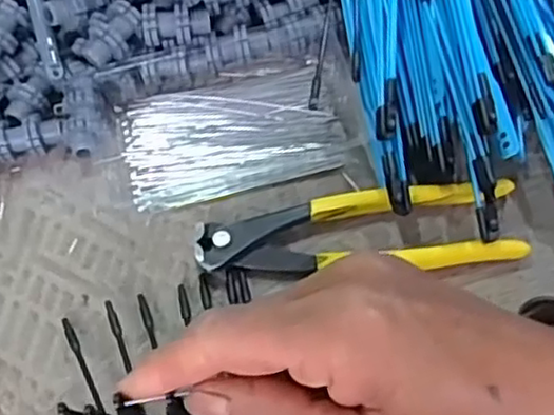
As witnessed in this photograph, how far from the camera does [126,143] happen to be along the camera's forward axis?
1.407 ft

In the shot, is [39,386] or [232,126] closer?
[39,386]

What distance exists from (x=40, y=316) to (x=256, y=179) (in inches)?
5.36

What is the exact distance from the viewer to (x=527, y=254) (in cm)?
37.2

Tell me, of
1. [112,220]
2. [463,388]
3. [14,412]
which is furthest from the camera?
[112,220]

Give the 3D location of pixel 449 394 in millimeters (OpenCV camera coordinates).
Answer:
(45, 49, 190)

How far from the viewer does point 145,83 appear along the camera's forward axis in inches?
17.34

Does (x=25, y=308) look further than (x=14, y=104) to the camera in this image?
No

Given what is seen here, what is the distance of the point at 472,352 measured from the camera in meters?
0.196

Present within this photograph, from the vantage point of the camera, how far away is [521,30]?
390mm

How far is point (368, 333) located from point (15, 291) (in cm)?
26.3

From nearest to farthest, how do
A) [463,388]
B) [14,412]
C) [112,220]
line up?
[463,388]
[14,412]
[112,220]

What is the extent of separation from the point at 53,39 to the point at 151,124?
0.076 metres

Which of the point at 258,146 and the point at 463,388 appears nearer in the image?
the point at 463,388

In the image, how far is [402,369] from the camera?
0.187m

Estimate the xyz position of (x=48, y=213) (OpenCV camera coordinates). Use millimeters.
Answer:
(-128, 3, 416)

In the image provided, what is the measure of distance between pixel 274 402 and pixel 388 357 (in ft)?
0.127

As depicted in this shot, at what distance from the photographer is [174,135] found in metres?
0.433

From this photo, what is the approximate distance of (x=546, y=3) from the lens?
0.388m

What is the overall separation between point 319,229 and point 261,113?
0.273ft

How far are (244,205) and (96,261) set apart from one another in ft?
0.277

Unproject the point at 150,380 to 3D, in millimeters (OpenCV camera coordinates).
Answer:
(-37, 51, 217)

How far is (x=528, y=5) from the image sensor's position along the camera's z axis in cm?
39.3
